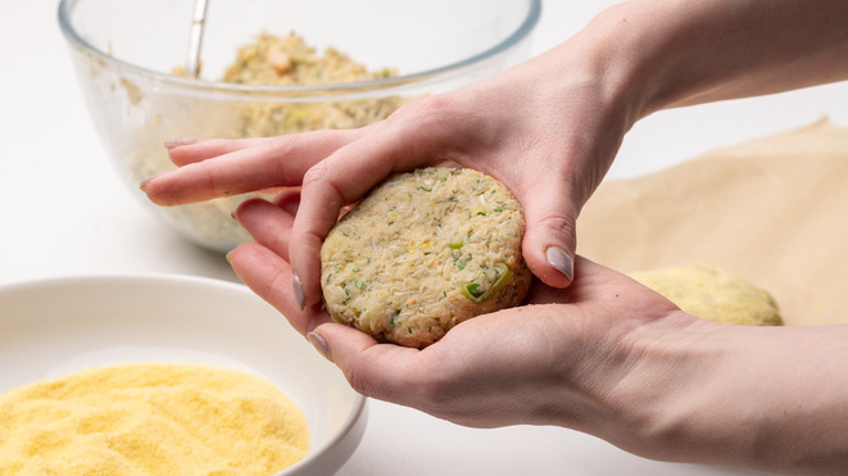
How much farther the spot at column 704, row 230 is than the spot at column 481, row 255 from the camera: 8.3 inches.
For the crab cake patty at column 426, row 257 versus the spot at column 674, row 250, the deeper object is the spot at column 674, row 250.
The distance from the crab cake patty at column 426, row 257 to the spot at column 481, row 255 is 0.9 inches.
The spot at column 35, row 336 sits 25.2 inches from the camera.
